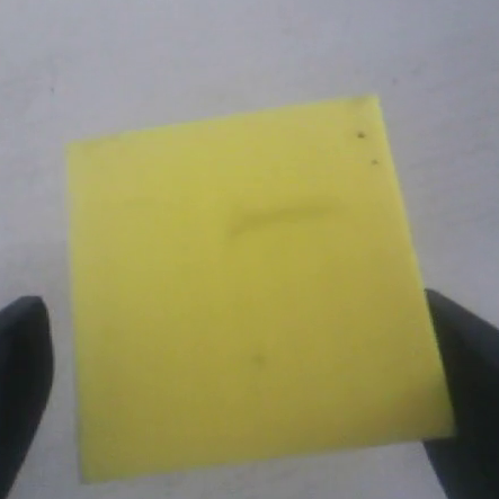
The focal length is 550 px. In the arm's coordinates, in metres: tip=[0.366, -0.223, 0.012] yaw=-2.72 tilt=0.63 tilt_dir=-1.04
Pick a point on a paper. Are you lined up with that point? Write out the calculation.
Paper: at (252, 322)
Where the gripper would land if lowered vertically: (231, 369)
Error right in the picture ≈ 0.006 m
Error up in the picture ≈ 0.007 m
Picture right, in the arm's axes = (cos(yaw), sin(yaw)) = (cos(-2.72), sin(-2.72)) = (-0.912, -0.409)
Picture up, in the arm's axes = (-sin(yaw), cos(yaw)) = (0.409, -0.912)
Move = error right × picture right + error up × picture up = 0.006 × (-0.912, -0.409) + 0.007 × (0.409, -0.912) = (-0.003, -0.009) m
Target = tip + move = (0.366, -0.223) + (-0.003, -0.009) = (0.363, -0.232) m
Length of the move = √((-0.003)² + (-0.009)²) = 0.009 m
Lined up (within 0.02 m)? 0.009 < 0.02, so yes
